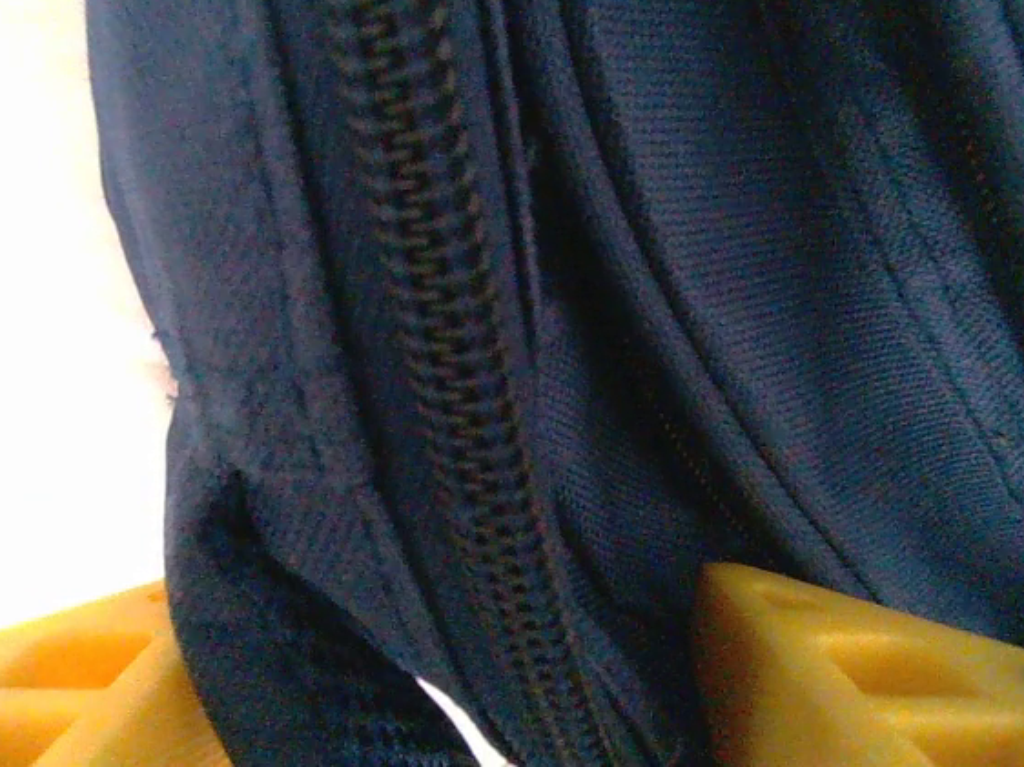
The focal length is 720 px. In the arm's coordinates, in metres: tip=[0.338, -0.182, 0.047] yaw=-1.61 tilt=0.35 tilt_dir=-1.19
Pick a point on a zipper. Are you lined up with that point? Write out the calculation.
Zipper: pixel (425, 312)
Spot straight below the gripper: (484, 597)
Offset right in the image ≈ -0.013 m
Offset up in the image ≈ 0.046 m
Image right, in the arm's axes = (cos(yaw), sin(yaw)) = (cos(-1.61), sin(-1.61)) = (-0.039, -0.999)
Image up, in the arm's axes = (-sin(yaw), cos(yaw)) = (0.999, -0.039)
Move = offset right × image right + offset up × image up = -0.013 × (-0.039, -0.999) + 0.046 × (0.999, -0.039) = (0.046, 0.011) m
Target = tip + move = (0.338, -0.182) + (0.046, 0.011) = (0.384, -0.171) m
Length of the move = √(0.046² + 0.011²) = 0.047 m
Lined up (within 0.02 m)? 0.047 ≥ 0.02, so no
